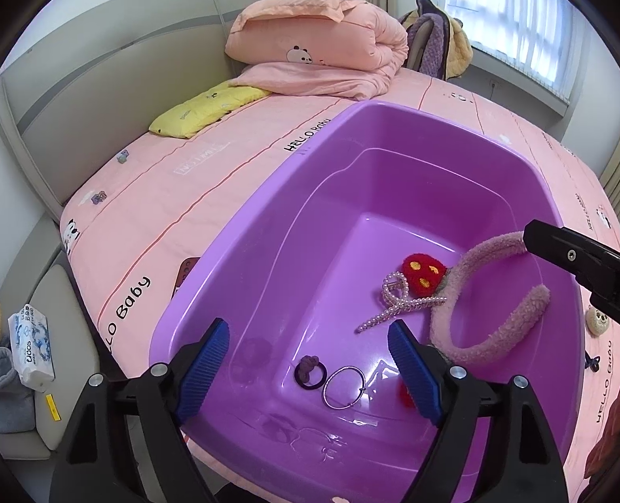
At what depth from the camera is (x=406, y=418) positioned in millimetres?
209

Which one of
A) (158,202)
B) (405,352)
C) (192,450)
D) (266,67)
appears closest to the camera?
(405,352)

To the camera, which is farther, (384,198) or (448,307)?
(384,198)

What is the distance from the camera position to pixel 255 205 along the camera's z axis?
0.144 metres

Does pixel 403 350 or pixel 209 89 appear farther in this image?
pixel 209 89

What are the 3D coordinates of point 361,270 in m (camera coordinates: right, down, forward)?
(0.071, 0.026, 0.325)

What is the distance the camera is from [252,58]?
70.1 cm

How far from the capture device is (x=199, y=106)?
63.2cm

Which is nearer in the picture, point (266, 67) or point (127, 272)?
point (127, 272)

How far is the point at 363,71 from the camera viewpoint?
67.9 centimetres

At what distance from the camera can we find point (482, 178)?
24.7cm

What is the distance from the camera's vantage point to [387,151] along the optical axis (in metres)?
0.295

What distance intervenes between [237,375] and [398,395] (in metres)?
0.182

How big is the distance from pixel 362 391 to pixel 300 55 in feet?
3.066

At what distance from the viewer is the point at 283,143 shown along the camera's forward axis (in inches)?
20.81

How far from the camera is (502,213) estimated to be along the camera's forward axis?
24.5 centimetres

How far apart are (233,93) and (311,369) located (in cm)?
87.2

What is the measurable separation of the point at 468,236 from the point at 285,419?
0.351 meters

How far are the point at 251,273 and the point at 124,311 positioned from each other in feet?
0.965

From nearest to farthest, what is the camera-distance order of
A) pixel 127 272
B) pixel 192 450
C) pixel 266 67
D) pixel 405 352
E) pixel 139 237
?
1. pixel 405 352
2. pixel 192 450
3. pixel 127 272
4. pixel 139 237
5. pixel 266 67

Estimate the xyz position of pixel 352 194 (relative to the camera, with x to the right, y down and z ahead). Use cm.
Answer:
(5.6, -7.6, 31.0)

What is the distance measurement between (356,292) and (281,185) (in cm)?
19.5

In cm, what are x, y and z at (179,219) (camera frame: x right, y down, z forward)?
(-23.7, -6.0, 39.2)
